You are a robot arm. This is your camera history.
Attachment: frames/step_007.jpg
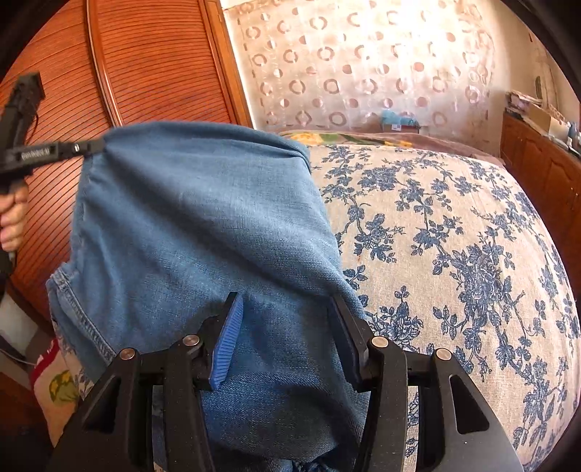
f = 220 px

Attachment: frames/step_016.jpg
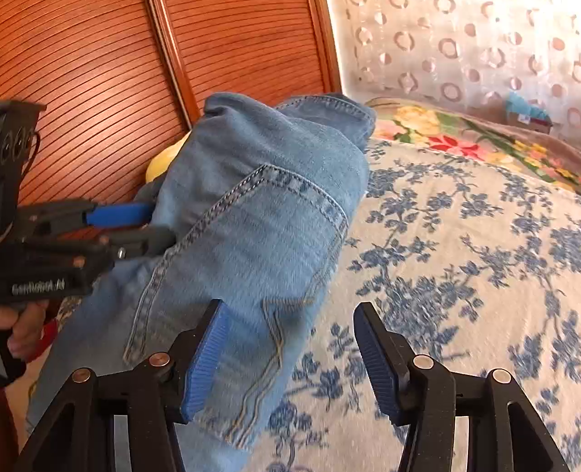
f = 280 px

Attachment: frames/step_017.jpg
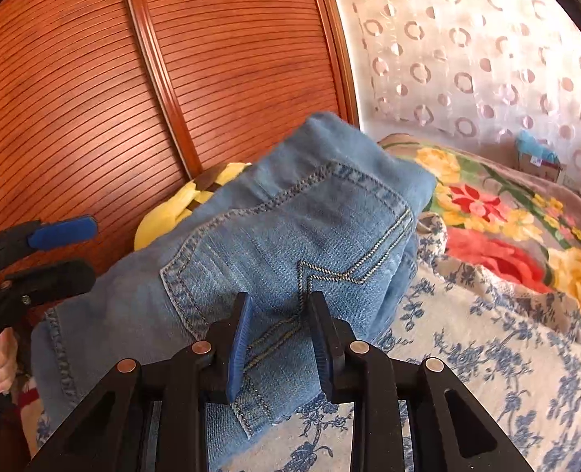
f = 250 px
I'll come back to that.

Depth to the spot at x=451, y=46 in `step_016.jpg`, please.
Close to 130.4cm.
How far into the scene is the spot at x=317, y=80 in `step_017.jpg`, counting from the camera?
It's roughly 82.4cm from the lens.
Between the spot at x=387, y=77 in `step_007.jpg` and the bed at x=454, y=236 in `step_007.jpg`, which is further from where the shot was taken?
The spot at x=387, y=77 in `step_007.jpg` sits farther back.
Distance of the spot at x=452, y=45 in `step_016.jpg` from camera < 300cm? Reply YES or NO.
YES
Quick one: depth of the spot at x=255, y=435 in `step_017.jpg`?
The spot at x=255, y=435 in `step_017.jpg` sits about 8.7cm away.
